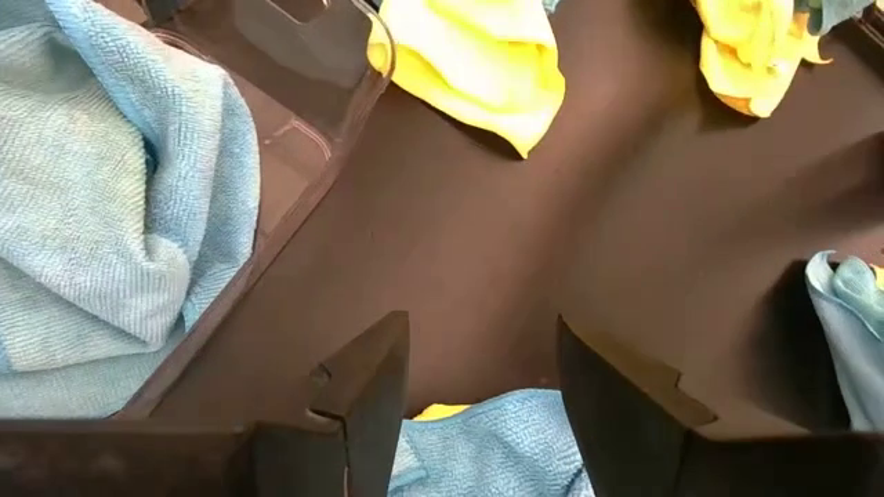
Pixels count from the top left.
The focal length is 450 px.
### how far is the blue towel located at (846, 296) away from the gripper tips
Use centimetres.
42.1 cm

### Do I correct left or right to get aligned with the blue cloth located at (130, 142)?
left

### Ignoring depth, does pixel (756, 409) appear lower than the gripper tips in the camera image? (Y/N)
Y

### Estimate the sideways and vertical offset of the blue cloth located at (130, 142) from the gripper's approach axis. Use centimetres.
14.6 cm to the left, 3.3 cm up

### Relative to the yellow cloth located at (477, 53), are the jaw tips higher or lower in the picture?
lower

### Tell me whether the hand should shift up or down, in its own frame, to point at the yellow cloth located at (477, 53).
up

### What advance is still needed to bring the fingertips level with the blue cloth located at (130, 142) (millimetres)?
99 mm

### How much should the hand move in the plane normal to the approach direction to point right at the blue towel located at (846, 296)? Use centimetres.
32.7 cm to the right, 10.9 cm down

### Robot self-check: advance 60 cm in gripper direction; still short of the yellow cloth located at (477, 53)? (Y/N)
N

